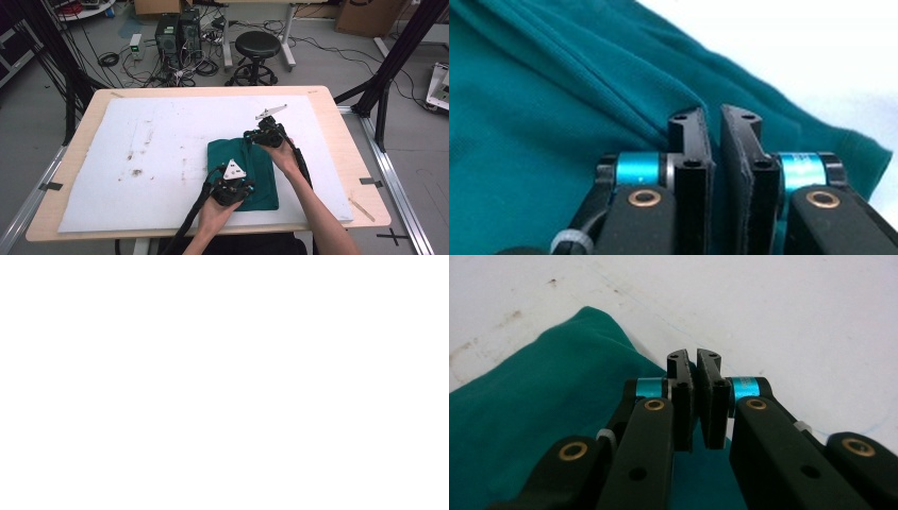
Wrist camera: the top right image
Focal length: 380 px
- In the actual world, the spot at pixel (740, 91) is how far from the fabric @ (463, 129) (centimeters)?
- 10.9 centimeters
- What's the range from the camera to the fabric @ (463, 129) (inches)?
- 5.0 inches
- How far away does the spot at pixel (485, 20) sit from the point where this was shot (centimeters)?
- 15.5 centimeters
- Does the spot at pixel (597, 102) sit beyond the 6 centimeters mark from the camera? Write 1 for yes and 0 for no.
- 1
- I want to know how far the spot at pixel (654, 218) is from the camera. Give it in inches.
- 2.6 inches
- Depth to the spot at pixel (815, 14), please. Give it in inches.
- 9.0 inches
